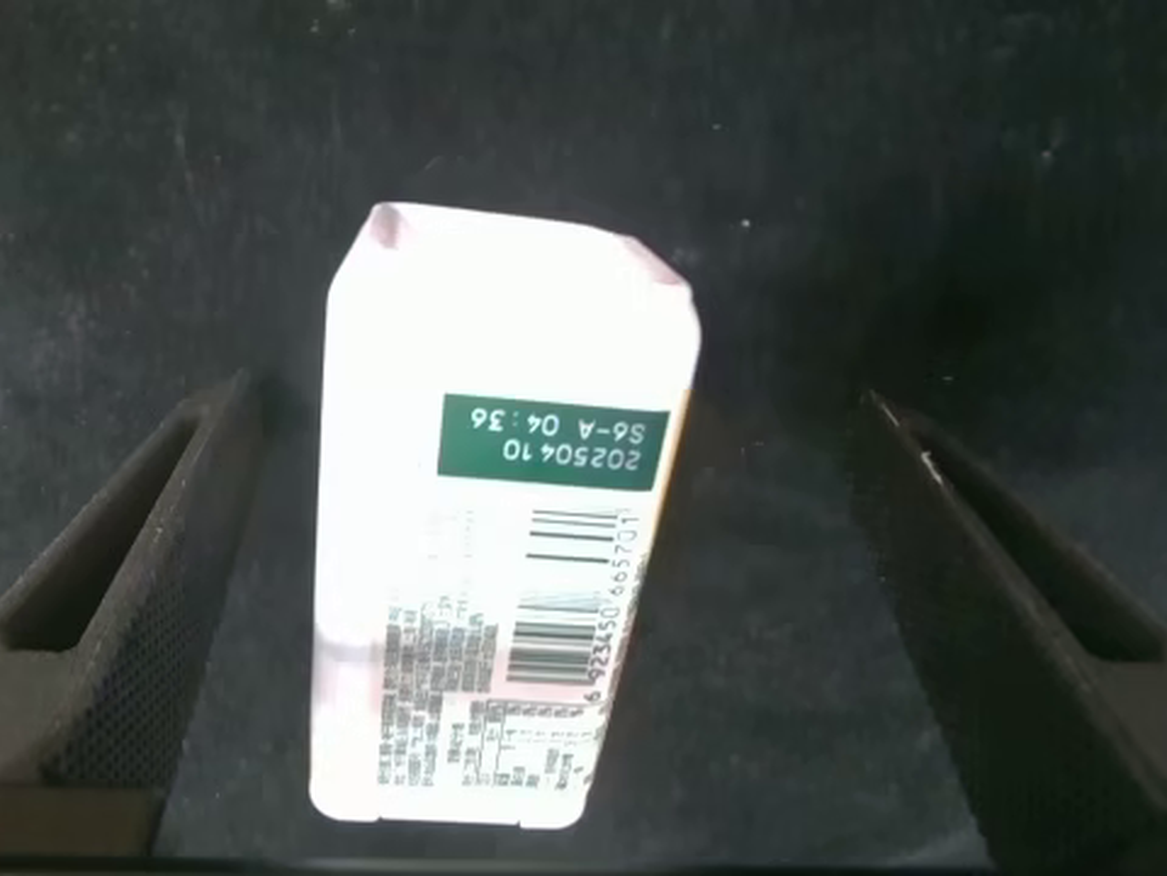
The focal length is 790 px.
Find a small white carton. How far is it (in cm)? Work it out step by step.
Location: (502, 551)
Opposite edges: (317, 509), (657, 527)
Size in pixels = √((657 − 317)² + (527 − 509)²) = 340 px
Actual size ≈ 3.9 cm
Distance from the camera = focal length × actual size ÷ size in pixels = 790 × 3.9 ÷ 340 = 9.1 cm
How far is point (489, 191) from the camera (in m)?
0.107
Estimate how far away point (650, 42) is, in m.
0.099
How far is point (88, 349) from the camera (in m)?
0.117
